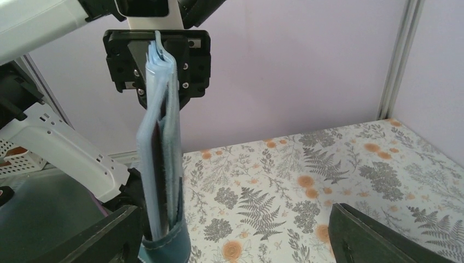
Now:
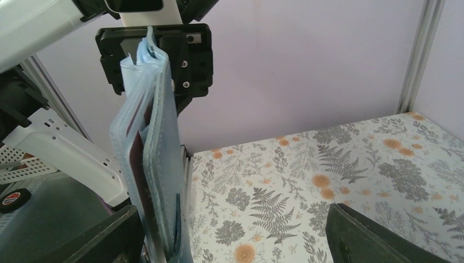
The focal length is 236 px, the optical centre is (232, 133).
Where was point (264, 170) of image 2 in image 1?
[251, 171]
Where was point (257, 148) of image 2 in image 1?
[246, 149]
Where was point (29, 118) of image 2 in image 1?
[25, 112]
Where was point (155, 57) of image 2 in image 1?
[164, 59]
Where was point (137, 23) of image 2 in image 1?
[142, 27]
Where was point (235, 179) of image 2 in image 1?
[224, 179]
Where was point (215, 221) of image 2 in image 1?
[203, 218]
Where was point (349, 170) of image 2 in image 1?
[332, 172]
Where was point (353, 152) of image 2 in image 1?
[336, 155]
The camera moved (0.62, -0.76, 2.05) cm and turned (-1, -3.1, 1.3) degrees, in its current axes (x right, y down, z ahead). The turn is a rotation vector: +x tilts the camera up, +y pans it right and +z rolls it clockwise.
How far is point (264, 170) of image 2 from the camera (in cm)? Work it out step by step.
In image 1: (251, 171)
Lens distortion: small
With the camera's turn undone = (251, 171) rotated by (1, 3.1, -1.3) degrees = (265, 166)
Parallax in y = 166 − 170 = -4 px, too small to triangulate
Estimated depth ≈ 62.9 cm
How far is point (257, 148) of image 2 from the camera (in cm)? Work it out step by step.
In image 1: (246, 149)
Lens distortion: small
With the camera's turn undone = (246, 149) rotated by (1, 3.1, -1.3) degrees = (259, 144)
Parallax in y = 144 − 148 = -4 px, too small to triangulate
Estimated depth ≈ 70.9 cm
